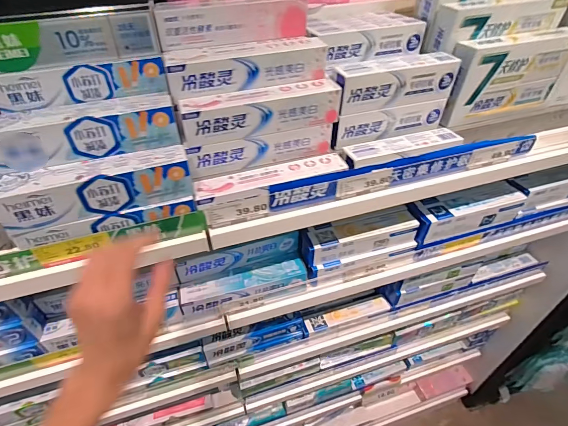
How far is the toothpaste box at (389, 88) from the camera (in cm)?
49.9
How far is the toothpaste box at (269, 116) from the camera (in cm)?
46.8
